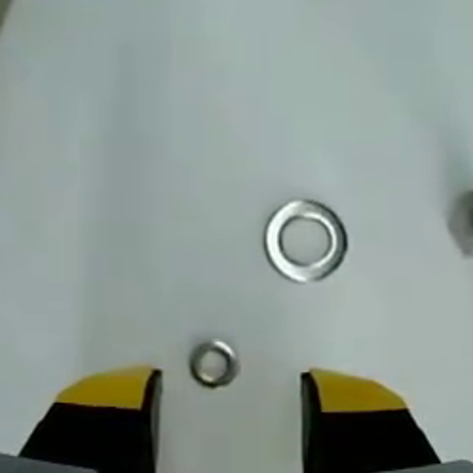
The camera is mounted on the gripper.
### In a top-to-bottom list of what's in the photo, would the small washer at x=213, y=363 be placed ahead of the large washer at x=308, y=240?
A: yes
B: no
B

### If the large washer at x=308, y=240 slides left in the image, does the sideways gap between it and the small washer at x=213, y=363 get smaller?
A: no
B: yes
B

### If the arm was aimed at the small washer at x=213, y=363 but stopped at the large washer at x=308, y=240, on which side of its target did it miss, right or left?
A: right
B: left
A

